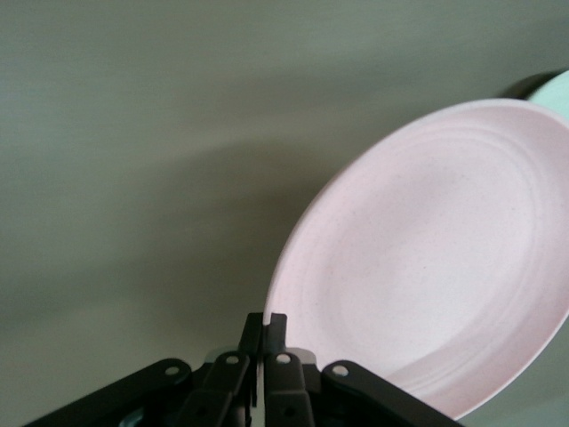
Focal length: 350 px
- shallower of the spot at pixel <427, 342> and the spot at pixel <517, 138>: the spot at pixel <517, 138>
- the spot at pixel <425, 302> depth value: 200 mm
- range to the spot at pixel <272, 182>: 282 mm
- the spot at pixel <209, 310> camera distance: 304 mm
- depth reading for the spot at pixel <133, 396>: 100 mm
